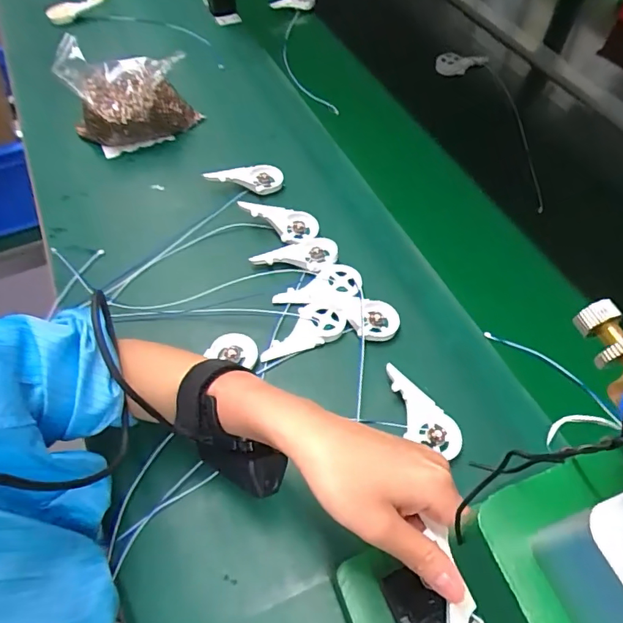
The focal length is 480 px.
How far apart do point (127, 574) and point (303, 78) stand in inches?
33.54

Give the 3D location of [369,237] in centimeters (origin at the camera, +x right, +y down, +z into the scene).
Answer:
(7.0, -9.0, 57.7)

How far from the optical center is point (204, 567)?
373mm

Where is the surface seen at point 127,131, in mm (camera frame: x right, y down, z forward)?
(-246, -241, 639)

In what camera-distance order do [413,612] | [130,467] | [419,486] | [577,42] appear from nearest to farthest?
[419,486]
[413,612]
[130,467]
[577,42]

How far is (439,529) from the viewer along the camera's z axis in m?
0.259

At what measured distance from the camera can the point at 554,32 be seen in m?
1.107

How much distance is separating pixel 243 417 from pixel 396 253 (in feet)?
1.074

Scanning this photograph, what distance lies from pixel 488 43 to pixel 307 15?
2.991ft

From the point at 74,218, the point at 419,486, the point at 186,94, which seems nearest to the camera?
the point at 419,486

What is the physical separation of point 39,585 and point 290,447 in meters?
0.154

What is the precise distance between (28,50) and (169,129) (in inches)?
18.29

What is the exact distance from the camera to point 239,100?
73.6 centimetres

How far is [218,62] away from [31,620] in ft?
2.556

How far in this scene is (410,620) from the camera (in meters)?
0.306

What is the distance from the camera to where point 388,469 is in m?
0.250

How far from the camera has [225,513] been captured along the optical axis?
15.59 inches

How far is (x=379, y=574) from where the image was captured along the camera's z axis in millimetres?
323

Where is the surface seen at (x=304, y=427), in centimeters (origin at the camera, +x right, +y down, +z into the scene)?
(-0.4, 6.5, 27.0)

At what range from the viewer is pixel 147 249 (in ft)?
1.877

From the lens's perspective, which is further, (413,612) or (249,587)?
(249,587)

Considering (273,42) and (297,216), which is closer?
(297,216)

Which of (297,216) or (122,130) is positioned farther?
(122,130)
